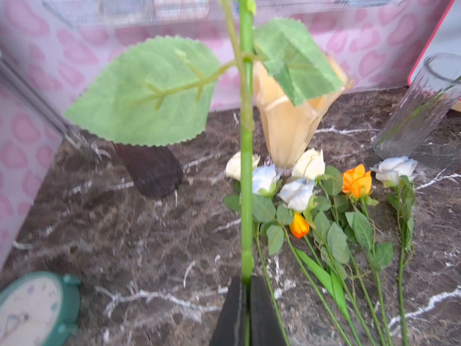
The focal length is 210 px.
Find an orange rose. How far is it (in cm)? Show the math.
Pixel: (357, 178)
Edges: (343, 181), (371, 181)
Size in the image = 371 − 343 = 28 px
Actual size ≈ 5.2 cm
Depth = focal length × actual size ÷ size in the image = 210 × 5.2 ÷ 28 = 39.0 cm
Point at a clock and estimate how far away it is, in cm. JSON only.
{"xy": [27, 325], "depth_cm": 31.7}
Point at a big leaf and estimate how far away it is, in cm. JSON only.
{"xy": [120, 109], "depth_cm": 7.5}
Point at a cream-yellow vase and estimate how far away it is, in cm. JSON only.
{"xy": [290, 122], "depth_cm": 30.1}
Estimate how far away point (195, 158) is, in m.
0.514
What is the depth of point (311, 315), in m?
0.335
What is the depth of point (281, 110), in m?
0.279
